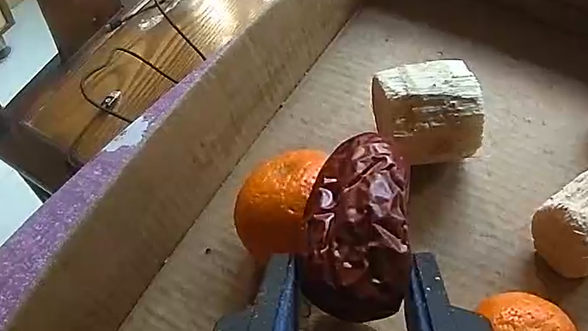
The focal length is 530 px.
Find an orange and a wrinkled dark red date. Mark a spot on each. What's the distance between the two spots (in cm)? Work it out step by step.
Orange: at (533, 329), depth: about 11.7 cm
Wrinkled dark red date: at (356, 263), depth: about 10.7 cm
Gap in the image plane: about 4.8 cm
Depth gap = 11.7 - 10.7 = 1.0 cm
Straight-line distance = sqrt(gap in the image plane^2 + depth gap^2) = sqrt(4.8^2 + 1.0^2) = 4.9 cm
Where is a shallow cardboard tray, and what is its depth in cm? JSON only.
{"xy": [548, 26], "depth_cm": 23.0}
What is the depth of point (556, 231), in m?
0.14
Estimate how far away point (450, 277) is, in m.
0.15
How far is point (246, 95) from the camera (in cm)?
17.8
